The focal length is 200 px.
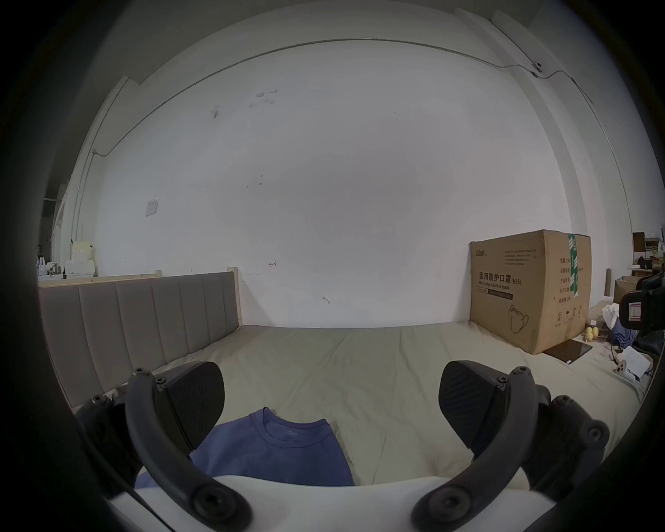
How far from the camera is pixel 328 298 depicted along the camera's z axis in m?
1.16

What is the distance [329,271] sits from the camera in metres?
1.15

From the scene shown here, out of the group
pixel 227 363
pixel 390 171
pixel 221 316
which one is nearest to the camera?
pixel 227 363

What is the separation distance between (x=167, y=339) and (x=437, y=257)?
4.741 feet

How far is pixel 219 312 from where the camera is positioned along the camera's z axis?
0.96m

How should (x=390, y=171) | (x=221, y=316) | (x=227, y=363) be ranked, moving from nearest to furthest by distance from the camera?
1. (x=227, y=363)
2. (x=221, y=316)
3. (x=390, y=171)

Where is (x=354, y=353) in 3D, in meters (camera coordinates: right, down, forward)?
(0.090, 0.366, 0.777)

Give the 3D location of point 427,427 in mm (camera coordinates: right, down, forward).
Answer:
(218, 370, 316)

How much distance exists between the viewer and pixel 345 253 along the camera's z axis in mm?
1140

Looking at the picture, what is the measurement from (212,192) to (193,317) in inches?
38.05

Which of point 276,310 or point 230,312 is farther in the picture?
point 276,310

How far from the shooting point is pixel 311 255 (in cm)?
116.3

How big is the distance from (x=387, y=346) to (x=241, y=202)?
1.25m

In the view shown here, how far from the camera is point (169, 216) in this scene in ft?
4.23

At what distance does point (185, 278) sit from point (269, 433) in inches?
29.55

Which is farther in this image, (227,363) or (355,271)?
(355,271)

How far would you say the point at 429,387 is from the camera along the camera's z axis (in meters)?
0.47

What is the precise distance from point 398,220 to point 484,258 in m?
0.56

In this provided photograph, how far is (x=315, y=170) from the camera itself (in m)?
1.15

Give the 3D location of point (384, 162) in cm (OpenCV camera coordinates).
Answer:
(32.5, -65.8, 110.2)

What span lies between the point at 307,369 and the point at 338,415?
26.6 centimetres

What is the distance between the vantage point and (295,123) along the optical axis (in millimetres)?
1159

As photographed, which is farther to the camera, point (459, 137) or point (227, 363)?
point (459, 137)
